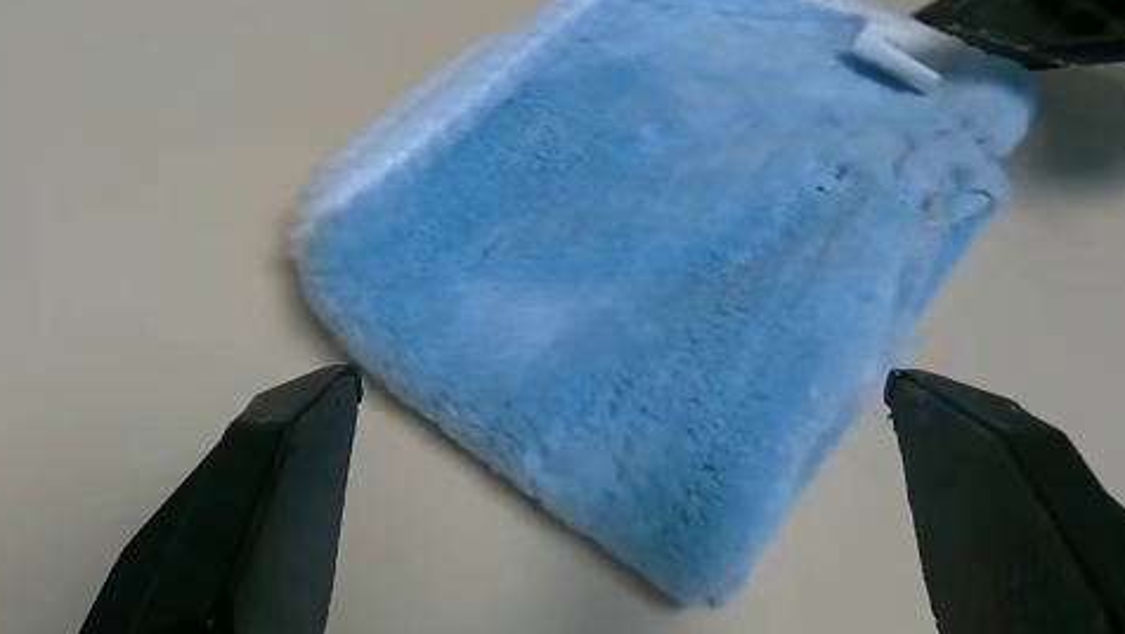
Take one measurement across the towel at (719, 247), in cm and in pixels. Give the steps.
True size ≈ 12.1 cm
Endpoints: (452, 66), (889, 363)
Apparent size = sqrt((889 - 452)^2 + (363 - 66)^2) = 528 px
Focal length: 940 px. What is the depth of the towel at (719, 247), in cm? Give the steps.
Distance from the camera = focal length * true size / apparent size = 940 * 12.1 / 528 = 21.5 cm
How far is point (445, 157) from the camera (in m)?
0.21
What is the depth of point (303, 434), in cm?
9.8
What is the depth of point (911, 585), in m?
0.19
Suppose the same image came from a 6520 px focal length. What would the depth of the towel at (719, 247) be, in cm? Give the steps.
Distance from the camera = focal length * true size / apparent size = 6520 * 12.1 / 528 = 149.4 cm
